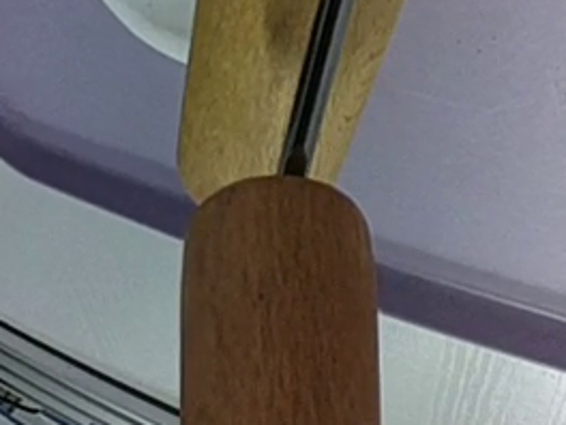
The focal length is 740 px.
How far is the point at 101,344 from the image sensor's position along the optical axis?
380 millimetres

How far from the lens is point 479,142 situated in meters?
0.18

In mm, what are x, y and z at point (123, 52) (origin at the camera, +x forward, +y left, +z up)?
(212, 48, 47)

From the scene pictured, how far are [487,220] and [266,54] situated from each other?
0.09 metres

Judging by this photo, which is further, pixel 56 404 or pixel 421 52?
pixel 56 404

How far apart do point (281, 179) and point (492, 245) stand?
0.12 m

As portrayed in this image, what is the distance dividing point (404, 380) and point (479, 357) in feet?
0.13

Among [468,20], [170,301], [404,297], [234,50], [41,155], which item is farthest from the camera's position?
[170,301]

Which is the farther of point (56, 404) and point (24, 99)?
point (56, 404)

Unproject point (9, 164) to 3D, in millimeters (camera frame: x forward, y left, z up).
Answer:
(281, 109, 17)

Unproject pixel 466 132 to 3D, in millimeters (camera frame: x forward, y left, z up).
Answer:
(175, -44, 19)

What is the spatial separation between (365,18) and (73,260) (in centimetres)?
23.5

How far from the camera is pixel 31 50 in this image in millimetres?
233

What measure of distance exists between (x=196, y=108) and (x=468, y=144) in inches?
2.74

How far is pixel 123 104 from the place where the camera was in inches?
9.01

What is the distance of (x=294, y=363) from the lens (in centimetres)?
8.7

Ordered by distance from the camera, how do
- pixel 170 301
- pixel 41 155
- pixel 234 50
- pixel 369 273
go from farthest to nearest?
pixel 170 301, pixel 41 155, pixel 234 50, pixel 369 273

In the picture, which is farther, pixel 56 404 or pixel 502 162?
pixel 56 404

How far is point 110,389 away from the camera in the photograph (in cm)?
41.6

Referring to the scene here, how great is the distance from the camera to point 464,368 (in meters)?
0.25

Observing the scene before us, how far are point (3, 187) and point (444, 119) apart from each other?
212 mm

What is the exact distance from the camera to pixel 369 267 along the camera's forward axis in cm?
10.2

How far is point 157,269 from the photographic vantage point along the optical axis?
0.29m
